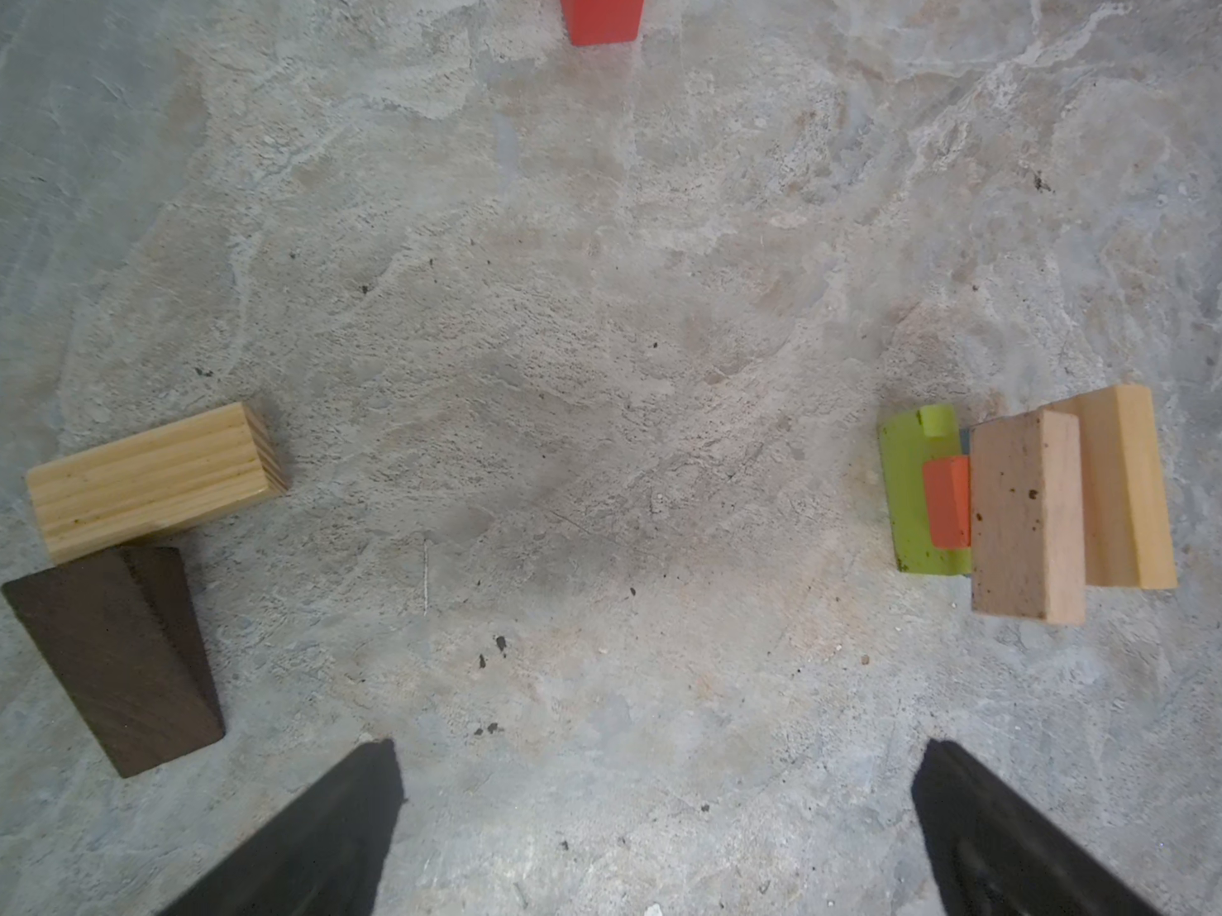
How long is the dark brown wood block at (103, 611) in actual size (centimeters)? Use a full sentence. Judging from the image, the dark brown wood block at (103, 611) is about 6.5 centimeters long.
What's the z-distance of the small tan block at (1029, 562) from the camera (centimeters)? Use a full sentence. The camera sees the small tan block at (1029, 562) at a depth of 16.6 centimeters.
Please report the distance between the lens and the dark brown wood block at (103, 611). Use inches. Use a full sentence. In this image, the depth of the dark brown wood block at (103, 611) is roughly 6.3 inches.
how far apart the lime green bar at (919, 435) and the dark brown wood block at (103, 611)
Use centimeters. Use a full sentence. The estimated distance from the dark brown wood block at (103, 611) to the lime green bar at (919, 435) is 27.0 centimeters.
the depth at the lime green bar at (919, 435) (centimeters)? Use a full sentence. From the lens, the lime green bar at (919, 435) is about 21.4 centimeters away.
